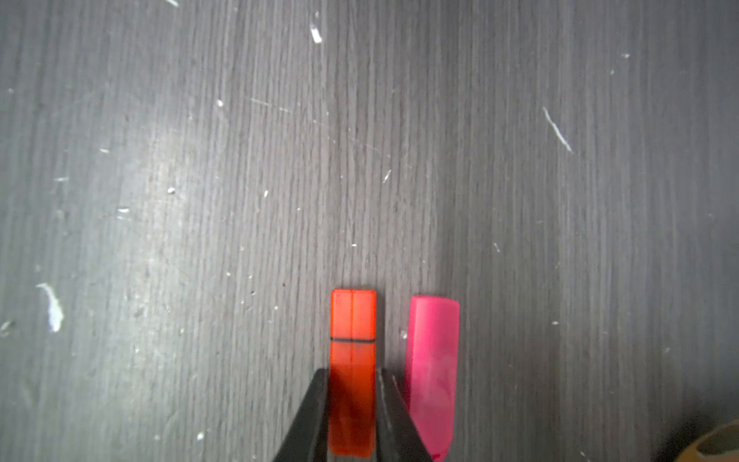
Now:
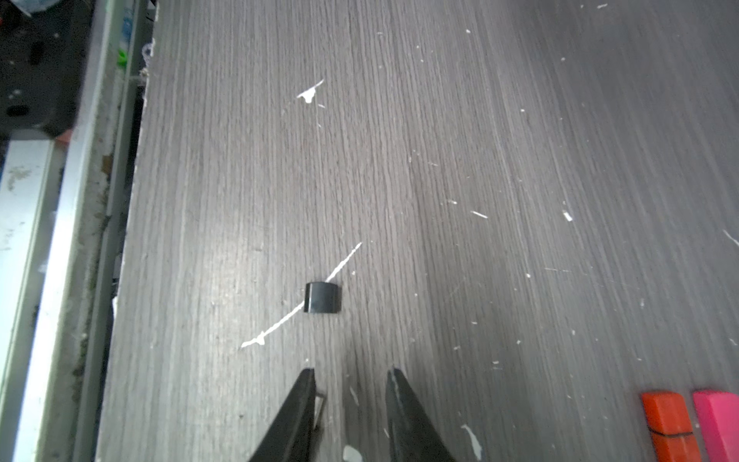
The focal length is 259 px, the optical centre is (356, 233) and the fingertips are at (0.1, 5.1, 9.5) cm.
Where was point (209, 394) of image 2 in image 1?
out of view
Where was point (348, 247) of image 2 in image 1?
out of view
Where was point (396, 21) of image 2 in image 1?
out of view
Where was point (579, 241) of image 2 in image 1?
[321, 73]
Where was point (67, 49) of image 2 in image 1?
out of view
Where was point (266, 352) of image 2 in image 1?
out of view
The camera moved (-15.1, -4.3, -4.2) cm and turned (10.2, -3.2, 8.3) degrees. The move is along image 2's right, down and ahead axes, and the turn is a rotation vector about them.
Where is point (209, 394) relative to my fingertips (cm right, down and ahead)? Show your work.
Same point in image 1: out of view, so can't triangulate
Depth ≈ 12.4 cm
Right of the camera ≈ -7.0 cm
Down from the camera ≈ 7.2 cm
From the fingertips = (right, down, depth) - fingertips = (-7.0, 7.2, 12.4) - (0.1, 5.1, 9.5) = (-7.1, 2.1, 2.9) cm
If I closed now, would that point be between the fingertips? no
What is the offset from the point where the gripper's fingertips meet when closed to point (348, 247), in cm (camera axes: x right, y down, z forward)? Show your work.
Same point in image 1: out of view, so can't triangulate
Depth ≈ 14.6 cm
Right of the camera = (x - centre x) * depth / focal length = (348 - 356) * 14.6 / 259 = -0.5 cm
Down from the camera = (y - centre y) * depth / focal length = (247 - 233) * 14.6 / 259 = 0.8 cm
From the fingertips = (right, down, depth) - fingertips = (-0.5, 0.8, 14.6) - (0.1, 5.1, 9.5) = (-0.6, -4.3, 5.1) cm
If I closed now, would that point be between the fingertips? no
